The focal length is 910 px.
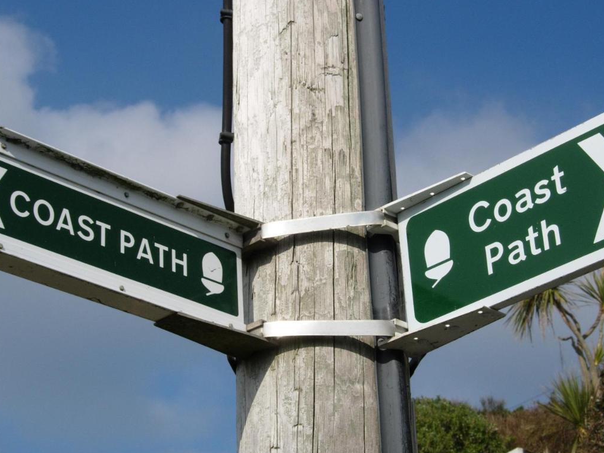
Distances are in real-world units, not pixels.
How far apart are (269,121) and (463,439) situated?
2157 cm

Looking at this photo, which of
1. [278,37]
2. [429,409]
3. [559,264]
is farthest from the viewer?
[429,409]

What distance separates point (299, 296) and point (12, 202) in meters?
0.79

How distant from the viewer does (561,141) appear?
7.73ft

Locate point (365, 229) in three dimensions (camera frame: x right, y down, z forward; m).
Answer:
(0.18, 0.01, 2.61)

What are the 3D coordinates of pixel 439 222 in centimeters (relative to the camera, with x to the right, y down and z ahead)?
(38, -1, 254)

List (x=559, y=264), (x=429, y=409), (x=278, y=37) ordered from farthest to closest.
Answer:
(x=429, y=409), (x=278, y=37), (x=559, y=264)

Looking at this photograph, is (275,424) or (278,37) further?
(278,37)

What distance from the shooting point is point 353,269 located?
2534mm

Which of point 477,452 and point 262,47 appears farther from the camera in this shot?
point 477,452

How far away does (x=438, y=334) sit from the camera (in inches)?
96.9

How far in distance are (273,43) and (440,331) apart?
102 centimetres

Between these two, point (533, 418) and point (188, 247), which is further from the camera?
point (533, 418)

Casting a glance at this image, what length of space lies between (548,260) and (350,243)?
0.57 meters

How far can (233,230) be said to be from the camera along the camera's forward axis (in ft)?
8.61

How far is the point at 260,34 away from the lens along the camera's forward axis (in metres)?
2.82

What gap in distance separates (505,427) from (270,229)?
1080 inches

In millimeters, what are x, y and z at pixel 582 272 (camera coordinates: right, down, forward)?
(675, 112, 2182)

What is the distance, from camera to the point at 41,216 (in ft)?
7.35

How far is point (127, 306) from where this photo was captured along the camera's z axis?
235cm

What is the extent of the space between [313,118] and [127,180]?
1.94 ft

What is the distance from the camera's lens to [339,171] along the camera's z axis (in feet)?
8.64

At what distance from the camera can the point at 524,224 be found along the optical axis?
235cm
